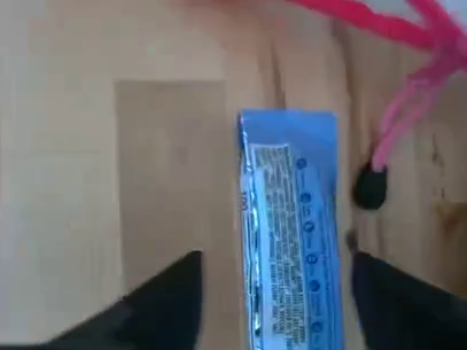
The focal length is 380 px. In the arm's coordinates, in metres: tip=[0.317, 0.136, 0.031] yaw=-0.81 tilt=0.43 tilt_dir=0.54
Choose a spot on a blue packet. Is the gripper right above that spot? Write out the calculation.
Blue packet: pixel (287, 137)
Going straight down, the gripper lands at: (270, 265)
Error right in the image ≈ 0.007 m
Error up in the image ≈ 0.046 m
Image right, in the arm's axes = (cos(yaw), sin(yaw)) = (cos(-0.81), sin(-0.81)) = (0.689, -0.724)
Image up, in the arm's axes = (-sin(yaw), cos(yaw)) = (0.724, 0.689)
Move = error right × image right + error up × image up = 0.007 × (0.689, -0.724) + 0.046 × (0.724, 0.689) = (0.038, 0.027) m
Target = tip + move = (0.317, 0.136) + (0.038, 0.027) = (0.355, 0.163) m
Distance to move = √(0.038² + 0.027²) = 0.047 m
Lined up (within 0.02 m)? 0.047 ≥ 0.02, so no
